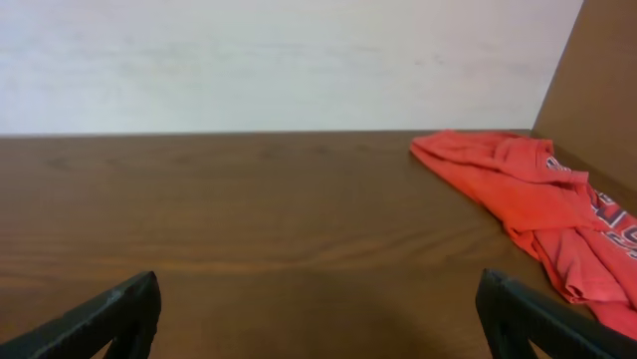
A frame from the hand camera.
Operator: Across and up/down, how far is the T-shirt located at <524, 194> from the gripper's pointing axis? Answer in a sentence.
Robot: Aligning the claw with the T-shirt located at <524, 194> in the end effector's frame takes 11 inches right and 5 inches down.
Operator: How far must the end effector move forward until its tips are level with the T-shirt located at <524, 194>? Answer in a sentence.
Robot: Counting only the direction the gripper points, the T-shirt located at <524, 194> is ahead of the jaw tips by 12 inches.
